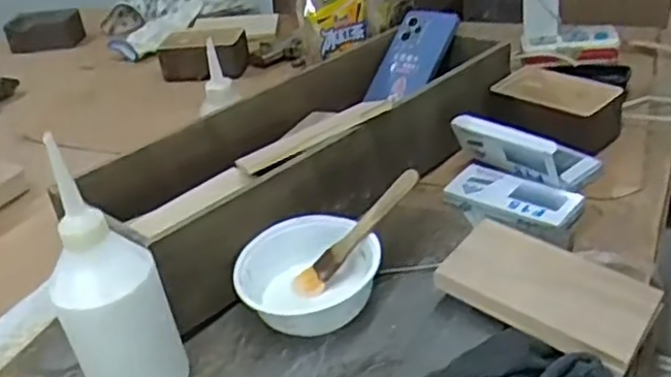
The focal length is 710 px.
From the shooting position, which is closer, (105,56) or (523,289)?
(523,289)

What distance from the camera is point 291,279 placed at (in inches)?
23.39

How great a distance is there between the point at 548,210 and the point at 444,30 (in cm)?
29.1

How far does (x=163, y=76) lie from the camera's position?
108.2cm

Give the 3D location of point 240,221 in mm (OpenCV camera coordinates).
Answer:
(-79, 27, 583)

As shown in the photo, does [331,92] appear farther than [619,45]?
No

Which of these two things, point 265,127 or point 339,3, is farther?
point 339,3

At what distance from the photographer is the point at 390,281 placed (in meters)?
0.600

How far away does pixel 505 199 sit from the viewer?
0.676m

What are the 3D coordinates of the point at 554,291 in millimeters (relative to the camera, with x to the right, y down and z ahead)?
(165, 78, 533)

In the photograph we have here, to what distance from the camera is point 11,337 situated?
618 millimetres

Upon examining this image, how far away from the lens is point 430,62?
2.779 ft

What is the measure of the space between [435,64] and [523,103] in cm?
12.9

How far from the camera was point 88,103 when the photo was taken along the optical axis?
1.046 meters

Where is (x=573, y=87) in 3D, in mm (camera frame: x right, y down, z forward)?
(264, -112, 788)

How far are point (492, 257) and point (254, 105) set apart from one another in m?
0.317

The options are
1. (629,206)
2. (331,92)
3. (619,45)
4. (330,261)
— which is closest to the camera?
(330,261)

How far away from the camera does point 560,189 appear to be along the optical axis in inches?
26.25

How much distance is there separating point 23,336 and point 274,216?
0.804ft

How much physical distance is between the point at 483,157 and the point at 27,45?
896 mm

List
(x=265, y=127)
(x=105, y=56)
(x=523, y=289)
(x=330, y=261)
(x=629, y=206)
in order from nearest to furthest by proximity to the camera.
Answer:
(x=523, y=289), (x=330, y=261), (x=629, y=206), (x=265, y=127), (x=105, y=56)

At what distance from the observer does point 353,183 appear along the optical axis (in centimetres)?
67.4

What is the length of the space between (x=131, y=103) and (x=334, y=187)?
0.494 metres
